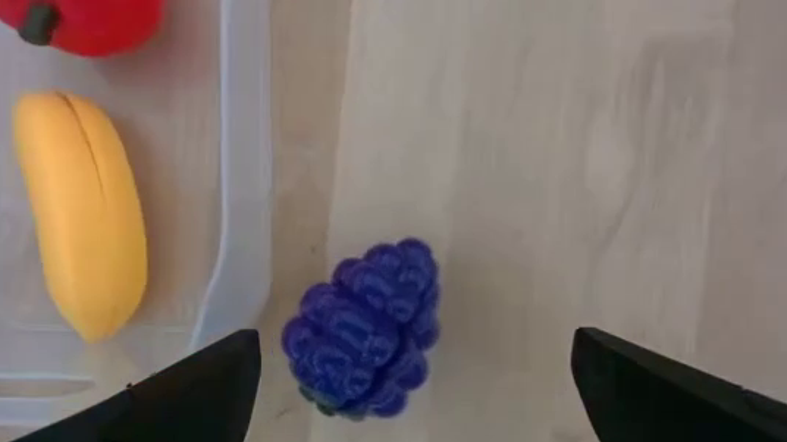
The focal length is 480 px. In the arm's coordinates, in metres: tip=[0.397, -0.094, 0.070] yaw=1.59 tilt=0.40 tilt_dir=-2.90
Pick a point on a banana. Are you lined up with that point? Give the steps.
Banana: at (68, 144)
Where the gripper would land: (415, 328)
Error right in the image ≈ -0.120 m
Error up in the image ≈ 0.062 m
Image right, in the arm's axes = (cos(yaw), sin(yaw)) = (cos(1.59), sin(1.59)) = (-0.019, 1.000)
Image up, in the arm's axes = (-sin(yaw), cos(yaw)) = (-1.000, -0.019)
Move = error right × image right + error up × image up = -0.120 × (-0.019, 1.000) + 0.062 × (-1.000, -0.019) = (-0.060, -0.121) m
New position = tip + move = (0.397, -0.094) + (-0.060, -0.121) = (0.337, -0.215) m
Length of the move = √((-0.060)² + (-0.121)²) = 0.135 m
Lined up (within 0.02 m)? 0.135 ≥ 0.02, so no
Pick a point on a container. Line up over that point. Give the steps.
Container: at (0, 367)
Where the gripper would land: (415, 328)
Error right in the image ≈ -0.176 m
Error up in the image ≈ -0.022 m
Image right, in the arm's axes = (cos(yaw), sin(yaw)) = (cos(1.59), sin(1.59)) = (-0.019, 1.000)
Image up, in the arm's axes = (-sin(yaw), cos(yaw)) = (-1.000, -0.019)
Move = error right × image right + error up × image up = -0.176 × (-0.019, 1.000) + (-0.022) × (-1.000, -0.019) = (0.025, -0.176) m
New position = tip + move = (0.397, -0.094) + (0.025, -0.176) = (0.422, -0.270) m
Length of the move = √(0.025² + (-0.176)²) = 0.178 m
Already lined up (within 0.02 m)? 0.178 ≥ 0.02, so no
